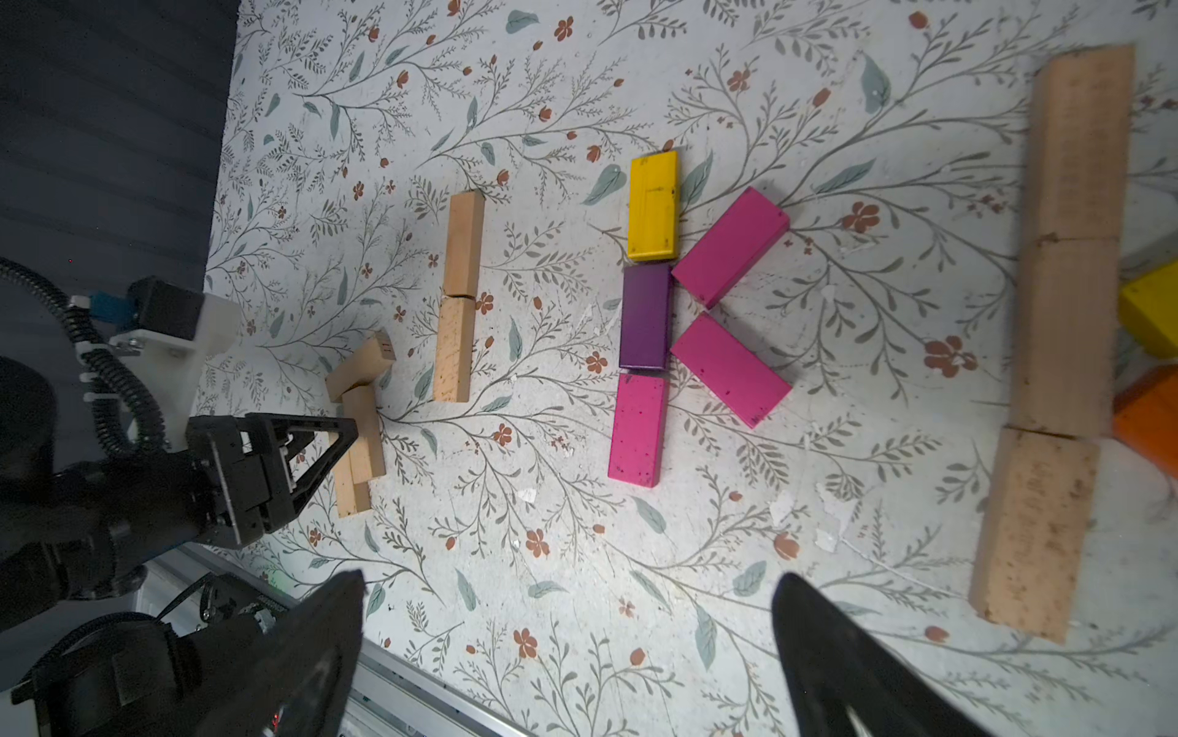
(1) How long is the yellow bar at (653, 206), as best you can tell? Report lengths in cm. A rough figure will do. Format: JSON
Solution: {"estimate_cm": 6}
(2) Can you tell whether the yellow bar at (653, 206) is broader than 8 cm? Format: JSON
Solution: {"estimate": false}
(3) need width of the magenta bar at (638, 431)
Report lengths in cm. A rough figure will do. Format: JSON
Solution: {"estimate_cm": 3}
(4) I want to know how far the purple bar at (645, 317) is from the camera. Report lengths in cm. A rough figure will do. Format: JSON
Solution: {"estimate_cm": 25}
